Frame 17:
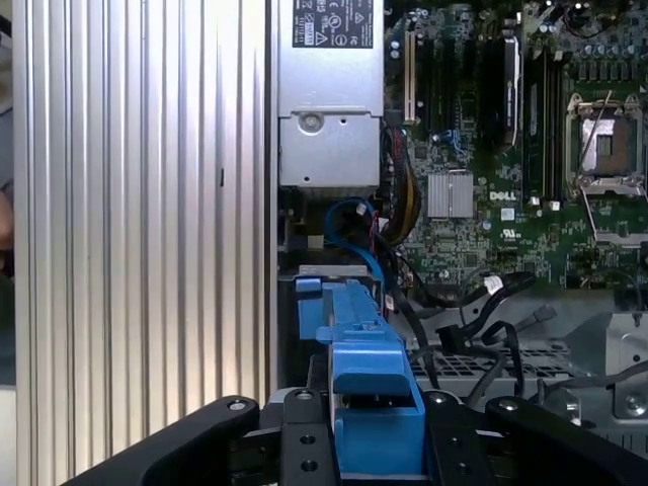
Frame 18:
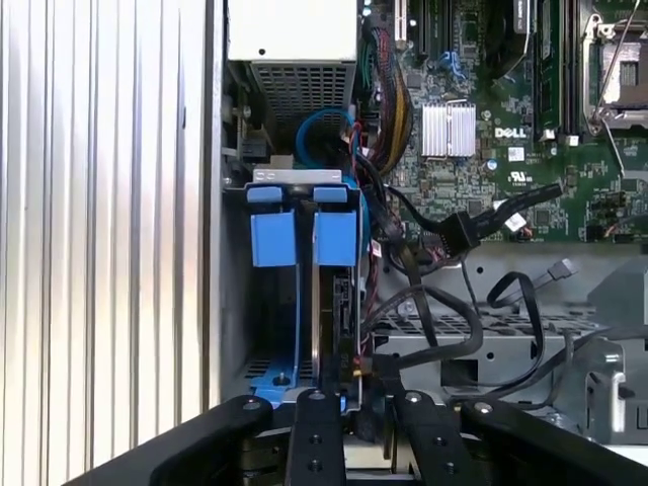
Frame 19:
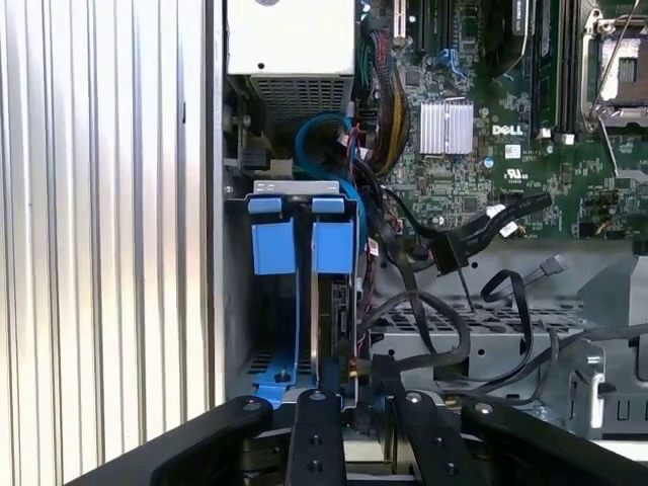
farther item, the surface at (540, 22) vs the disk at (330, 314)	the surface at (540, 22)
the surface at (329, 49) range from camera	193 millimeters
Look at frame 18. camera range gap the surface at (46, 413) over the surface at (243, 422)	256 millimeters
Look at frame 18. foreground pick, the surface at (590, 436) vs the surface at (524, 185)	the surface at (590, 436)
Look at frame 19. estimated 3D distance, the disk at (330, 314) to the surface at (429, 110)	206 millimeters
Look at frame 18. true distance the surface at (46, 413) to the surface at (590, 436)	424 millimeters
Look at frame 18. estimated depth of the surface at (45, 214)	359 millimeters
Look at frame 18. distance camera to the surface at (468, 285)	319 millimeters
